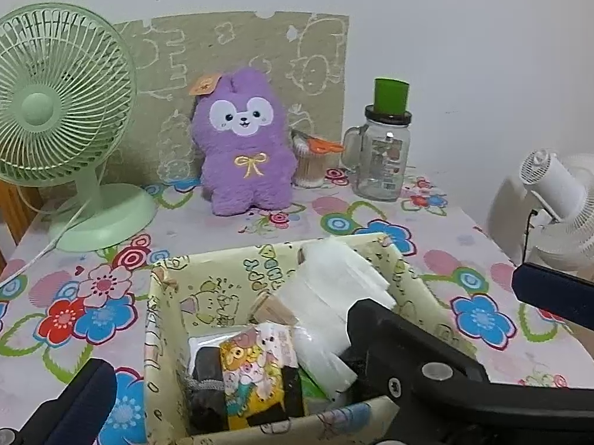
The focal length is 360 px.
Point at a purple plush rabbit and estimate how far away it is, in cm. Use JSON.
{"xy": [238, 125], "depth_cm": 47.8}
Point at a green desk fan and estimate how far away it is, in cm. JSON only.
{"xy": [46, 85], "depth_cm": 28.3}
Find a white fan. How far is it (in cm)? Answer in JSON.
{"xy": [557, 231], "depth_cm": 59.7}
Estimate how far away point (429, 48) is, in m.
0.532
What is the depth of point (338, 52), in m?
0.523
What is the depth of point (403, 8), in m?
0.483
